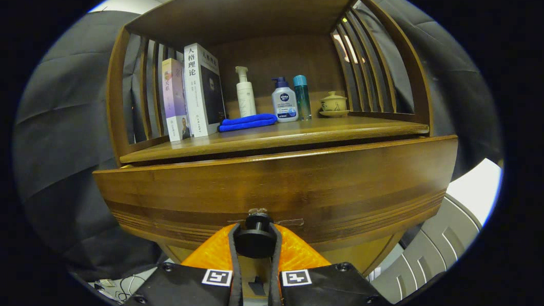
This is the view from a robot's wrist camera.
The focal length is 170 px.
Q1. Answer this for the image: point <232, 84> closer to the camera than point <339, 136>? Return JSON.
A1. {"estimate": false}

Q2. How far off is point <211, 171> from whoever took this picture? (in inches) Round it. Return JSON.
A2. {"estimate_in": 5}

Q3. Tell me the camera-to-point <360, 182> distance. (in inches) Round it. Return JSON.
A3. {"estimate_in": 5}

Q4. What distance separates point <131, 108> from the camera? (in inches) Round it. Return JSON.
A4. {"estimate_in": 24}

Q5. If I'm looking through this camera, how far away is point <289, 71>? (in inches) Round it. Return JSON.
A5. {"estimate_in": 19}

